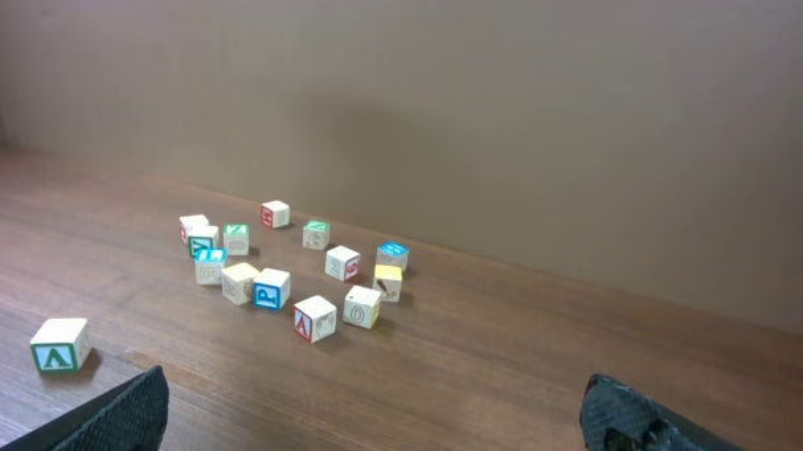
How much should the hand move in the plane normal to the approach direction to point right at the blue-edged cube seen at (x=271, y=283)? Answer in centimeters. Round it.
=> left: 11; down: 15
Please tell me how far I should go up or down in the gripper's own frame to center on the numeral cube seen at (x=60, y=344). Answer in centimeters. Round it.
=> down: 14
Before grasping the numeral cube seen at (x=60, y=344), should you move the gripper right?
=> No.
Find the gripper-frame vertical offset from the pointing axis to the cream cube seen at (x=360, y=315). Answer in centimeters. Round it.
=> down: 18
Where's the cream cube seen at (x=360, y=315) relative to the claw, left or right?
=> left
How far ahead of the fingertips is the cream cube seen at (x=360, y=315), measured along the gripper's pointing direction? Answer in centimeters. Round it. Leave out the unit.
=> 28
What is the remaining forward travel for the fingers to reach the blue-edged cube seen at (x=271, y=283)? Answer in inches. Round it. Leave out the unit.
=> 12
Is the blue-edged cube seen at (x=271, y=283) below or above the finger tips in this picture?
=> Above.
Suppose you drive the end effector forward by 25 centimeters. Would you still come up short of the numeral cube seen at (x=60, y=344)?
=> No.
